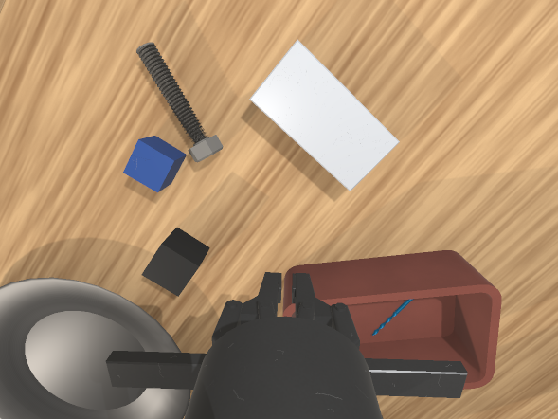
Please report the distance between the lens and the bin located at (420, 319). Round it. Answer in a sentence.
It's about 33 cm away.

For this image, determine the depth of the cube located at (176, 261). Round it. Tell me briefly.
Close to 28 cm.

At what distance from the camera does the block located at (323, 117) appear? Round it. Tell me briefly.
24 cm from the camera.

What's the as-the-crow-flies distance from the bin located at (420, 319) to the block located at (323, 117)? Round it. Tell me briefly.
~24 cm

farther from camera: the bolt located at (178, 103) than the plate located at (65, 361)? Return a boolean.
false

Distance, the plate located at (65, 361) to the cube located at (176, 261)? Round it. Tell me briefly.
~22 cm

Camera distance of the point at (48, 85)? Round it. Tell me briefly.
About 27 cm from the camera.

How far apart are the point at (48, 85) and the bolt located at (178, 103) in real space, point to point? Round it. Tell me briefly.
12 cm

